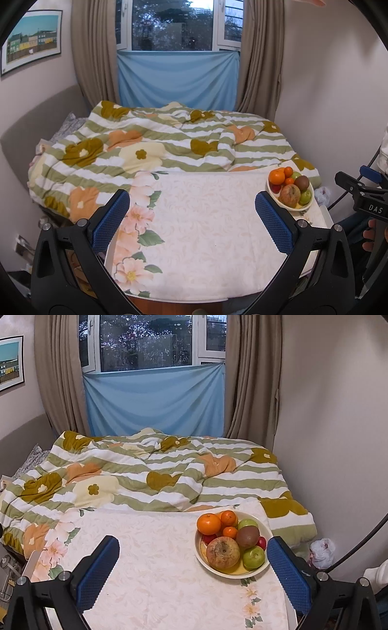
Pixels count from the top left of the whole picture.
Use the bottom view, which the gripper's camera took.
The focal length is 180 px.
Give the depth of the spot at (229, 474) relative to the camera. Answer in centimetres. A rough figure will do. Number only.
101

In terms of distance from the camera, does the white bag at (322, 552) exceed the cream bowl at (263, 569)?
yes

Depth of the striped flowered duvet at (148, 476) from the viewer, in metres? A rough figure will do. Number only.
0.89

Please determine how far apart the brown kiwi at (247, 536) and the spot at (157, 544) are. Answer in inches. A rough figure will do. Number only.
9

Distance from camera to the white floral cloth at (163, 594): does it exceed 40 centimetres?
no

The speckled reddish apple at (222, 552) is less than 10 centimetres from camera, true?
no

